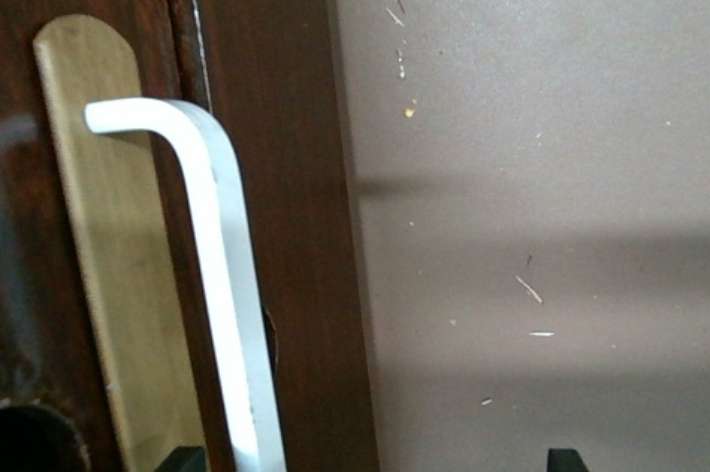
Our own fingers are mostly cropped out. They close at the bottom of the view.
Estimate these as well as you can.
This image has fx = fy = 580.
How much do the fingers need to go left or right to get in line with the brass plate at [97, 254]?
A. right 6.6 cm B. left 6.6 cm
B
